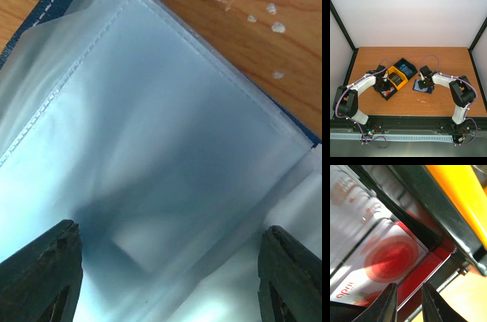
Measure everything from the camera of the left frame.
I need to move sideways to line up with the card holder located at [153, 127], and the move is 0.006m left.
The distance between the lens and the card holder located at [153, 127] is 0.094m.
In the gripper frame, the vertical correction needed to align with the card holder located at [153, 127] is 0.029m up.
